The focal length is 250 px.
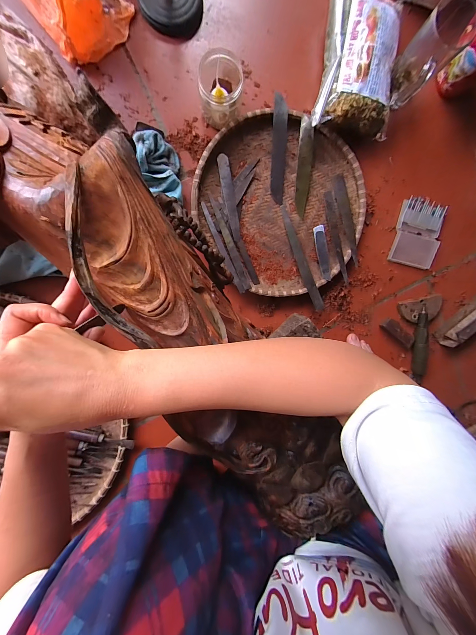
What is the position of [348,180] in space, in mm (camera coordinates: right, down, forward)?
(227, -282, 503)

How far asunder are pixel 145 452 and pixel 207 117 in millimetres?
549

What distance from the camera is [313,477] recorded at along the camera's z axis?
29.7cm

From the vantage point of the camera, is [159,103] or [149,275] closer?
[149,275]

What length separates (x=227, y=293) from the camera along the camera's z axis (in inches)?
20.31

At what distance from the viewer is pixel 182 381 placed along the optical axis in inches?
7.35

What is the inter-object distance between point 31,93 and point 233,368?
1.411 ft

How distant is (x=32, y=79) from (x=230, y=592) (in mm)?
614

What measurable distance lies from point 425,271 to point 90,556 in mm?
716

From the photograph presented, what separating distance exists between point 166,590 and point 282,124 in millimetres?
636

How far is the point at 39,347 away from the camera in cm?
16.7

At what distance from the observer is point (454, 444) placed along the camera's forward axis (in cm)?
16.6

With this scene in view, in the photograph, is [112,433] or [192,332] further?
[112,433]

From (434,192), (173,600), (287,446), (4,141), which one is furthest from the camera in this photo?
(434,192)

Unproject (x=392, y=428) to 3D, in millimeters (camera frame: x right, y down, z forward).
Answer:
(114, 82, 181)

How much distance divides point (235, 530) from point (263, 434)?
11.2 cm

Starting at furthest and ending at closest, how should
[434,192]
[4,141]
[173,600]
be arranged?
[434,192], [4,141], [173,600]

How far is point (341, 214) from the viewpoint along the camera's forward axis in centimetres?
50.7

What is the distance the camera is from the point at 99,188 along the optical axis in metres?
0.21

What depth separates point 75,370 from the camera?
17.1 cm

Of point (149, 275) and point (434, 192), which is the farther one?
point (434, 192)

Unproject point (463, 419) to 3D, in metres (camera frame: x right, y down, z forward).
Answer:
(0.554, 0.250, 0.602)

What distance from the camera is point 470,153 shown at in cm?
53.3
